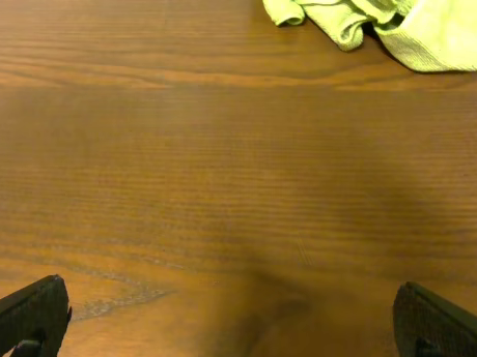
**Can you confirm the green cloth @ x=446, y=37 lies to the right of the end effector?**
yes

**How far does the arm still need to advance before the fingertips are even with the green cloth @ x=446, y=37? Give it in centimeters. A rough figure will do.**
22 centimeters

